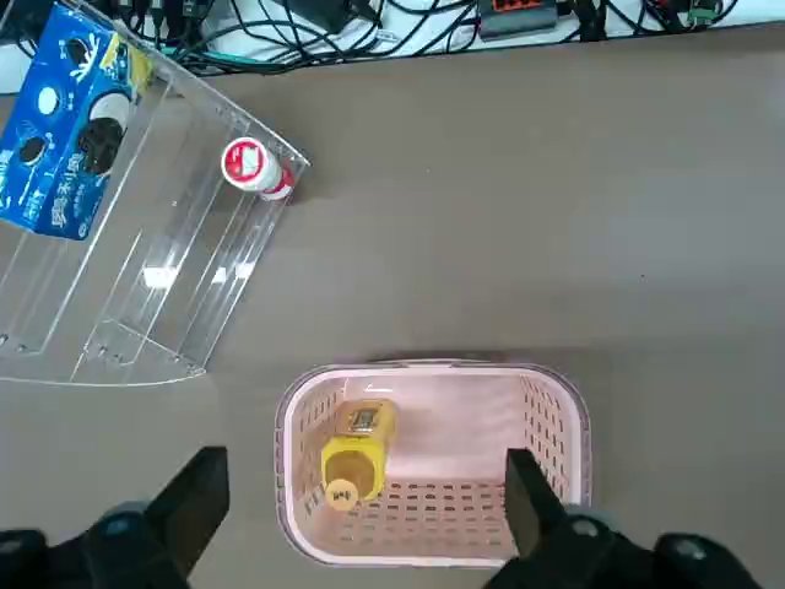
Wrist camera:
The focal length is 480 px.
Q: Relative to the gripper, how far over to the left or right is the blue biscuit pack? A rough figure will do.
A: 258 millimeters left
Q: I'm trying to aim at the red-capped little bottle — tell me the sideways and up/down shift. A rough figure will do.
A: 150 millimeters left, 148 millimeters up
Q: right shift needed to reach the drink? Answer yes or no.
A: no
Q: What about the basket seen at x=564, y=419, within 700 millimeters of the jaw tips? Answer yes or no.
A: yes
Q: Up or down from the gripper's aim in the wrist cam: how far to the blue biscuit pack? A rough figure will do.
A: 164 millimeters up
Q: Distance the end effector must still advance to draw even with the drink? A rough figure will do.
A: 283 millimeters
Q: Along the approach vector, what's the offset from the TCP to the red-capped little bottle? A rough figure will do.
A: 370 millimeters
